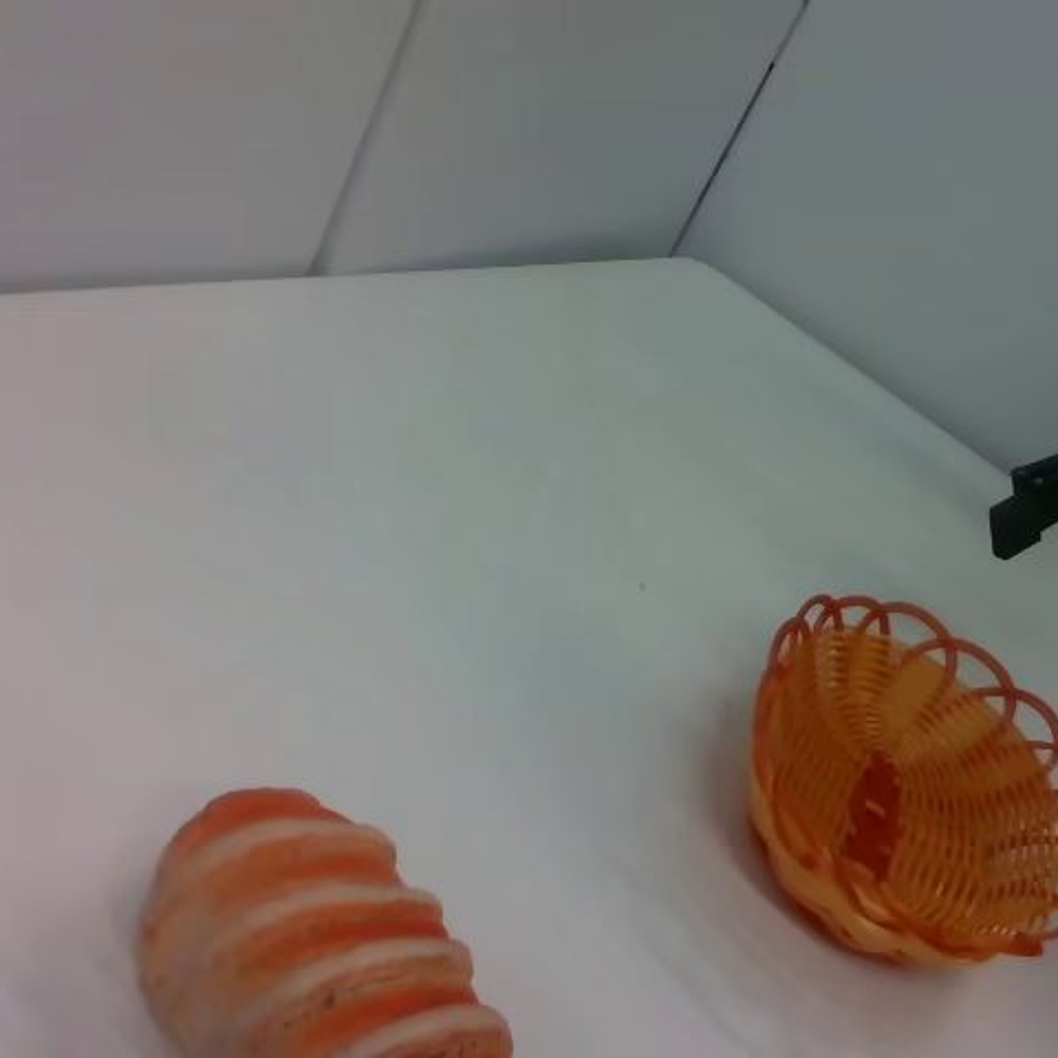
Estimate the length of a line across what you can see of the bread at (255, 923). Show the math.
Physical size ≈ 6.5 cm
Opposite edges: (137, 923), (444, 923)
Size in pixels = 444 - 137 = 307 px
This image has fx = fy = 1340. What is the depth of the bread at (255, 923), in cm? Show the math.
Distance = focal length × physical size / size in pixels = 1340 × 6.5 / 307 = 28.4 cm
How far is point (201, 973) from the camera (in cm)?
27.4
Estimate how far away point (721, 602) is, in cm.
56.6
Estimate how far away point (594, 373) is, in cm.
69.8
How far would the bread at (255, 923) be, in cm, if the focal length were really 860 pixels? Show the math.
Distance = focal length × physical size / size in pixels = 860 × 6.5 / 307 = 18.2 cm
